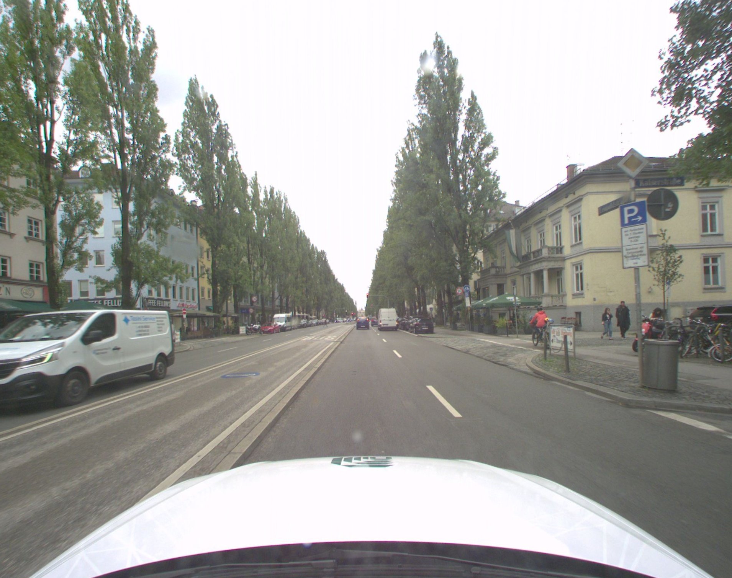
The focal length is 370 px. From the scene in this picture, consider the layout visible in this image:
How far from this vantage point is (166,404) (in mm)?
6190

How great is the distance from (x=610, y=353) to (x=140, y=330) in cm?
1435

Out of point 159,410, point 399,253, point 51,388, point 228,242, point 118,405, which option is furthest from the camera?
point 399,253

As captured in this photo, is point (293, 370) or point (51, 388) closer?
point (51, 388)

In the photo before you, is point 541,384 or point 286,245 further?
point 286,245

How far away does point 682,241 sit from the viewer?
2673 cm

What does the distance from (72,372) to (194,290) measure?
150ft

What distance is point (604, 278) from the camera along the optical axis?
2638 cm

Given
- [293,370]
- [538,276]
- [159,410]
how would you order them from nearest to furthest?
[159,410] < [293,370] < [538,276]

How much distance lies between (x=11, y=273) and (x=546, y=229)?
130ft

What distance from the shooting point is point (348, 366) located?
37.3ft

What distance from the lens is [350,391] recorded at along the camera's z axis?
7414 millimetres

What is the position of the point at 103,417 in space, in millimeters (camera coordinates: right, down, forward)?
(-4048, 1941, 5458)

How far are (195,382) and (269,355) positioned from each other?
617 centimetres

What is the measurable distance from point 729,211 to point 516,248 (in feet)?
44.7

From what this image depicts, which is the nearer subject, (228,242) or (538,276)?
(538,276)

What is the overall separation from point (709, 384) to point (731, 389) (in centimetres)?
48

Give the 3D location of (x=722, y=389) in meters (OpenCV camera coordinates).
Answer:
(6.44, 1.81, 6.81)

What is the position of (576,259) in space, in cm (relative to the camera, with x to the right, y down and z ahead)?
(1567, -207, 2847)

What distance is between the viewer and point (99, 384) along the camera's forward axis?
7.71 meters

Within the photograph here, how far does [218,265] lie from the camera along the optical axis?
41302 millimetres

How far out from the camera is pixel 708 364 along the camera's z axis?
9539 millimetres

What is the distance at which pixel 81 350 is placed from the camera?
7.35 m
